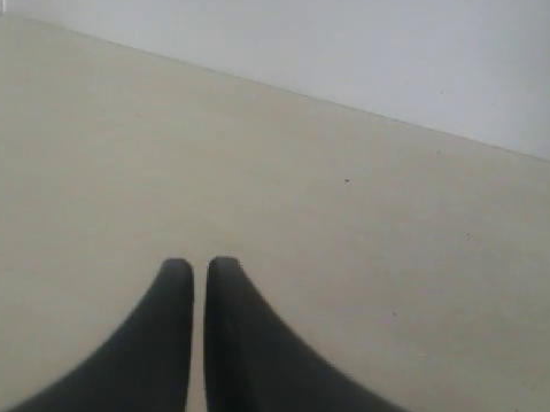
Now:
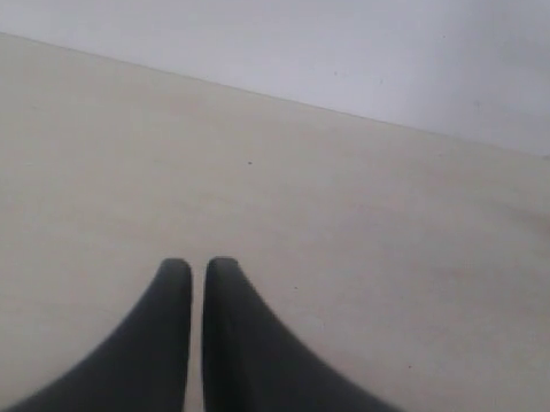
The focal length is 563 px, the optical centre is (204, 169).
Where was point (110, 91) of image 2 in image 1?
[207, 101]
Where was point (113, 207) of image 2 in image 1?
[206, 216]
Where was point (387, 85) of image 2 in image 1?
[497, 112]
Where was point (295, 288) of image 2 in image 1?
[390, 317]
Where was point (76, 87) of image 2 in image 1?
[175, 96]
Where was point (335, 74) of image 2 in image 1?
[440, 96]
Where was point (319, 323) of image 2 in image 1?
[416, 356]
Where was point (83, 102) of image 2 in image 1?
[181, 111]
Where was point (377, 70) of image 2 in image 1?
[486, 95]
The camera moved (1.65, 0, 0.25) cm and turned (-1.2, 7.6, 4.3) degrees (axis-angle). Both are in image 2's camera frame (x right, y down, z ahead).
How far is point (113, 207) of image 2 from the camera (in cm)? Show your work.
In image 1: (206, 216)
Lens distortion: small
With the camera's turn undone = (206, 216) rotated by (1.2, -7.6, -4.3) degrees = (134, 207)
Shift in x = 134 − 113 = 21 px
Pixels from centre = 134 − 204 = -70 px
Depth = (focal length × move right − pixels from centre × move ahead) ÷ shift = (563 × 1.65 − (-70) × 0.25) ÷ 21 = (928.95 − (-17.5)) ÷ 21 = 946.45 ÷ 21 = 45.1 cm
